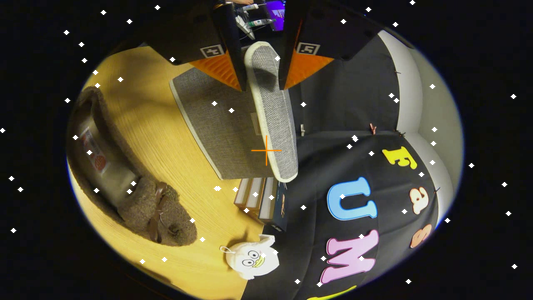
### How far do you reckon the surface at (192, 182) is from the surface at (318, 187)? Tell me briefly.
About 31.2in.

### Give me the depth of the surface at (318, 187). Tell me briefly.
Around 31.5in.

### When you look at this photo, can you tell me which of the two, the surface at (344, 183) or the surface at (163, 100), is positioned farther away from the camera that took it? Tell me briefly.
The surface at (344, 183) is the farther one.

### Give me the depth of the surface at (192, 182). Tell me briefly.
About 9.1in from the camera.

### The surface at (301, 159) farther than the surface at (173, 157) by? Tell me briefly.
Depth difference is 33.2in.

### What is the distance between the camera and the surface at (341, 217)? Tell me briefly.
Estimated at 22.6in.

